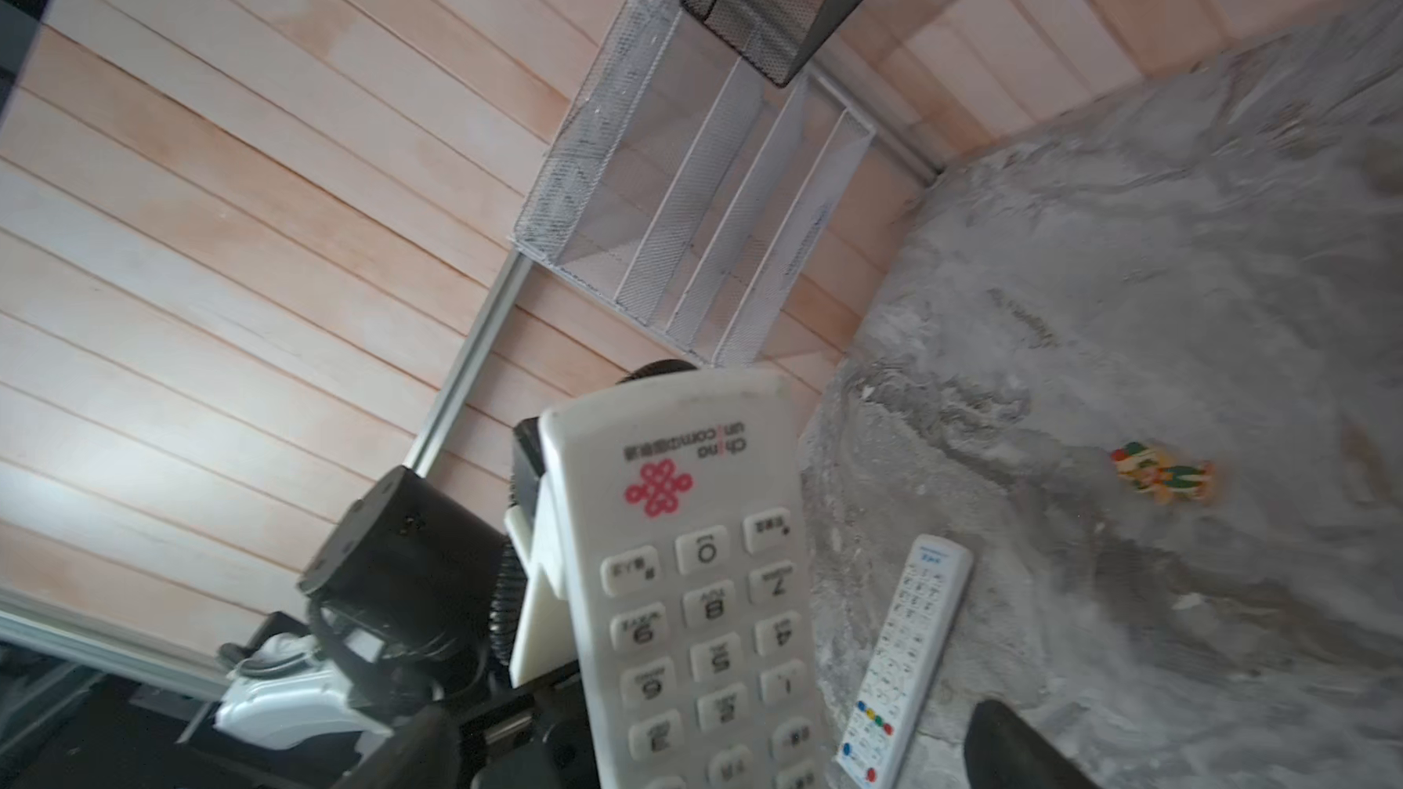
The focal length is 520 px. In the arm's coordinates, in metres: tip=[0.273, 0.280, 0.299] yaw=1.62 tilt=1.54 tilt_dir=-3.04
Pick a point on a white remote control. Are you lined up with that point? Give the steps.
White remote control: at (670, 454)
Going straight down, the gripper lands at: (699, 735)
Error right in the picture ~ 0.032 m (measured in the arm's xy plane; from this camera angle, the point appears left of the landing spot)
Error up in the picture ~ 0.022 m
Picture right, in the arm's axes = (cos(yaw), sin(yaw)) = (cos(1.62), sin(1.62)) = (-0.049, 0.999)
Picture up, in the arm's axes = (-sin(yaw), cos(yaw)) = (-0.999, -0.049)
Move = error right * picture right + error up * picture up = 0.032 * (-0.049, 0.999) + 0.022 * (-0.999, -0.049) = (-0.024, 0.031) m
Target = tip + move = (0.273, 0.280) + (-0.024, 0.031) = (0.249, 0.311) m
Length of the move = sqrt((-0.024)**2 + 0.031**2) = 0.039 m
Lined up (within 0.02 m)? 0.039 >= 0.02, so no
